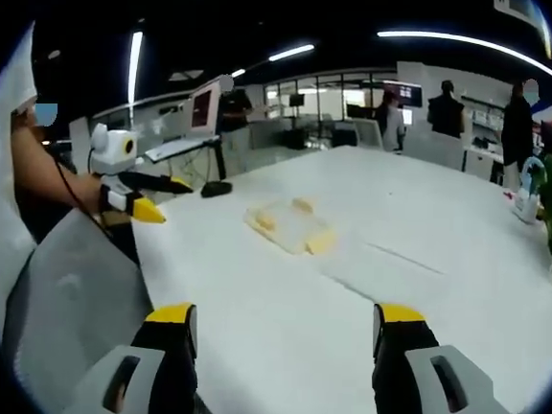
Q: What depth would a depth sensor at the camera report for the surface at 291,373?
A: The surface at 291,373 has a depth from the camera of 15.1 centimeters.
Q: Find the depth of the surface at 250,78.
A: In this image, the depth of the surface at 250,78 is roughly 508.7 centimeters.
Q: Please compute the straight-line distance between the surface at 319,254 and the surface at 383,296.
A: The actual distance between the surface at 319,254 and the surface at 383,296 is close to 12.6 centimeters.
Q: Give an estimate of the distance between the surface at 291,373 and the surface at 196,232.
A: The actual distance between the surface at 291,373 and the surface at 196,232 is close to 33.7 centimeters.
Q: Tell me how far into the scene the surface at 383,296 sits, measured from the camera.
A: The distance from the camera to the surface at 383,296 is 22.2 centimeters.
Q: Looking at this photo, what's the depth of the surface at 415,69?
A: The distance from the camera to the surface at 415,69 is 334.0 centimeters.
